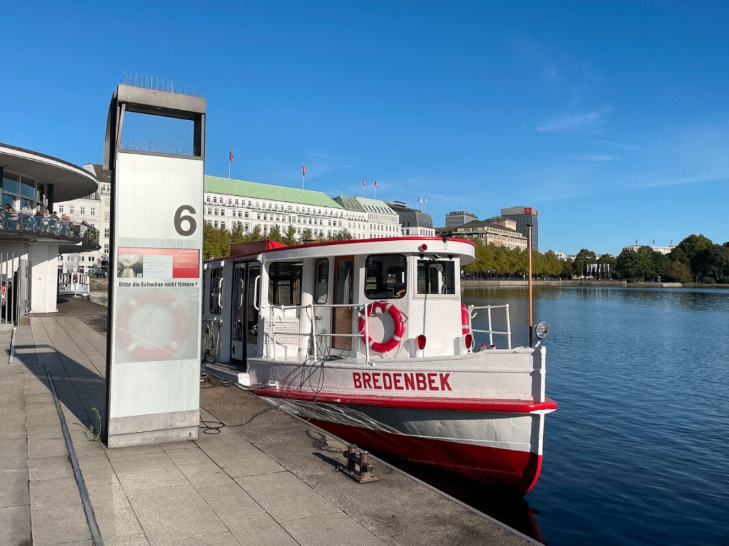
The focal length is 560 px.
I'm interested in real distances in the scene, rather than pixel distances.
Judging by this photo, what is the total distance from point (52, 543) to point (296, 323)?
7.34 m

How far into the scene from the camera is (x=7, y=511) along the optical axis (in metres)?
5.37

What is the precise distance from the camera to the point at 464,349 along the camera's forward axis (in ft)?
35.8

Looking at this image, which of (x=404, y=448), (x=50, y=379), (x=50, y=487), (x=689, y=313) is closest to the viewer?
(x=50, y=487)

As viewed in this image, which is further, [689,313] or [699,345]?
[689,313]

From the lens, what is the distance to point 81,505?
18.2ft

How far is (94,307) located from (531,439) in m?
34.3

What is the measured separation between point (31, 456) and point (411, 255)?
21.2 ft

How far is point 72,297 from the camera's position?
48.2m

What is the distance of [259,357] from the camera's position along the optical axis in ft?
39.2

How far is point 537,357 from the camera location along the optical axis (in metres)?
8.17

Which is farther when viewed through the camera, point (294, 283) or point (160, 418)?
point (294, 283)

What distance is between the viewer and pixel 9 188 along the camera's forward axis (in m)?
27.9

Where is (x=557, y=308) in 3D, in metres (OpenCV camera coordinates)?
(21.04, 3.84, 61.59)

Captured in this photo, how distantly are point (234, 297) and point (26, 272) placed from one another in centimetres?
2138

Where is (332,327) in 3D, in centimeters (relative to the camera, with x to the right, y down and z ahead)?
(-65, 111, 1134)

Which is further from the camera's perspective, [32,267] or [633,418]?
[32,267]

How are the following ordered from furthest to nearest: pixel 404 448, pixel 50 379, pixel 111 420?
1. pixel 50 379
2. pixel 404 448
3. pixel 111 420

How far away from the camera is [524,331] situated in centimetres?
3619

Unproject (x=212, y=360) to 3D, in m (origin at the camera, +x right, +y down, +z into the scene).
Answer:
(-3.82, 2.21, 14.20)

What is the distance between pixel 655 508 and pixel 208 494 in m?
7.79

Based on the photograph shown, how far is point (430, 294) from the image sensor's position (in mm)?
10414

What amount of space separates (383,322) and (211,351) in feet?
20.1
